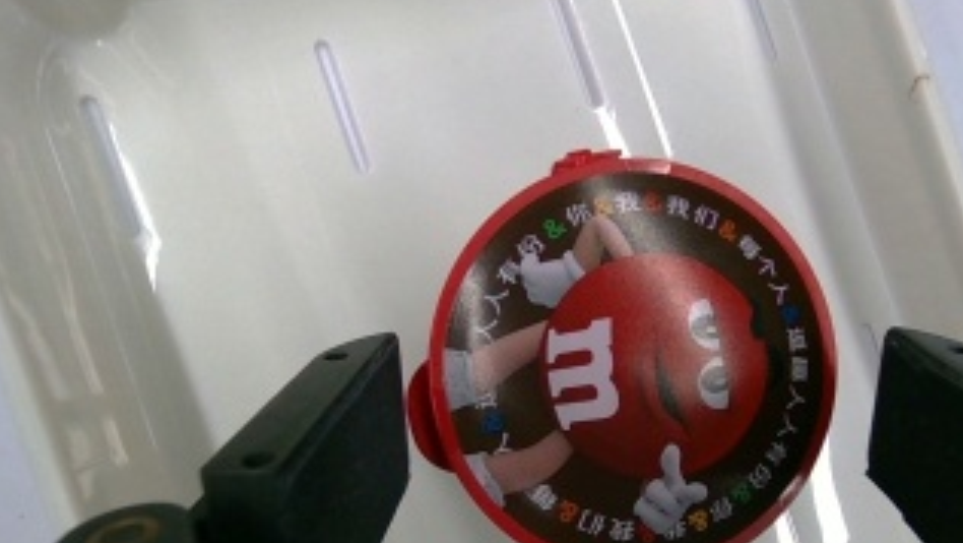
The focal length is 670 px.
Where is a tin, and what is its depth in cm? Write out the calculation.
Location: (632, 395)
Endpoints: (486, 223), (777, 514)
Apparent size = √((777 − 486)² + (514 − 223)²) = 412 px
Physical size ≈ 5.8 cm
Distance from the camera = focal length × physical size / apparent size = 670 × 5.8 / 412 = 9.4 cm
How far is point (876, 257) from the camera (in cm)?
19.3
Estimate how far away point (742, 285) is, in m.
0.086
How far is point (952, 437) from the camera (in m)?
0.079
